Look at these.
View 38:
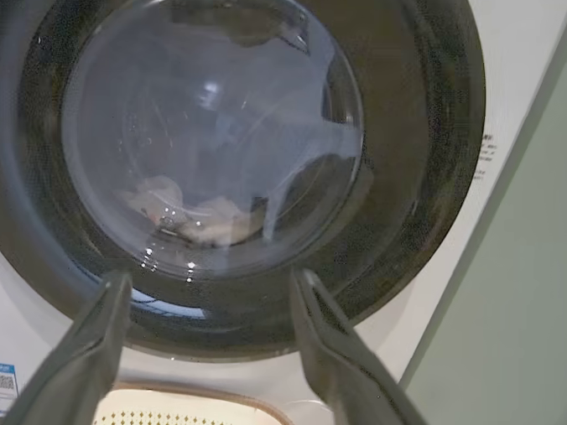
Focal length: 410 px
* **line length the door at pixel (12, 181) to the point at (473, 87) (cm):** 40.8
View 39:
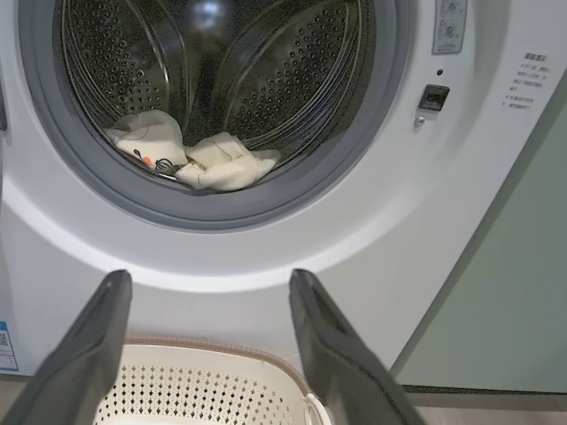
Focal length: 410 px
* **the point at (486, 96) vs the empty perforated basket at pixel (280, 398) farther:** empty perforated basket at pixel (280, 398)
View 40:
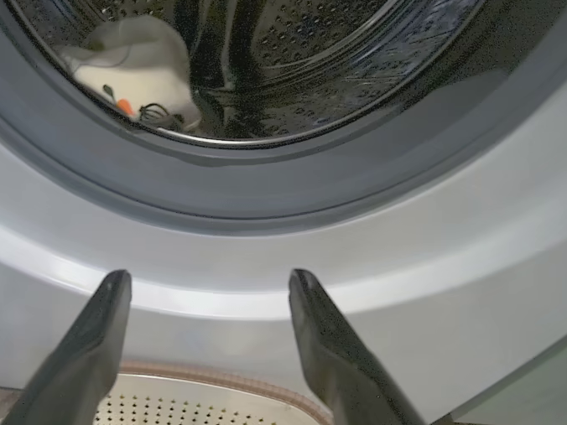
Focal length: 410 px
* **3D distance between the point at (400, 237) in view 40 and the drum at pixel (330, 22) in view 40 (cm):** 14.8
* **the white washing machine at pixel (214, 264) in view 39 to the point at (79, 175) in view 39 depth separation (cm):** 8.5
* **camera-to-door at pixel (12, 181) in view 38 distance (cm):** 34.3
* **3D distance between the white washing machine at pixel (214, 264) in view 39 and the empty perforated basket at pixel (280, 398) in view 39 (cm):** 19.6
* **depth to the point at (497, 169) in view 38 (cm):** 43.9
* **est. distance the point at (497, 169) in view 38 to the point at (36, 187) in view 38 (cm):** 45.2
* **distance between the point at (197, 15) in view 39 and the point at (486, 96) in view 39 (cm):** 42.0
